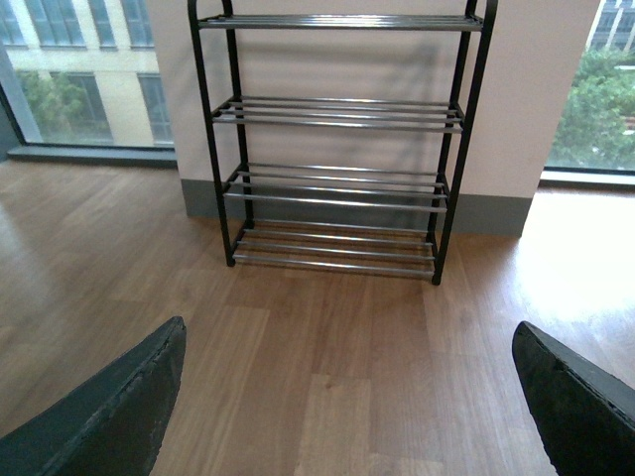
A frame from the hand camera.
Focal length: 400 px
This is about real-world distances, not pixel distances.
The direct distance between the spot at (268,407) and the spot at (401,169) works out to 70.0 centimeters.
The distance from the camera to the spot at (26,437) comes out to 6.0 centimeters.
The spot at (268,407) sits 66.4 centimeters from the camera.
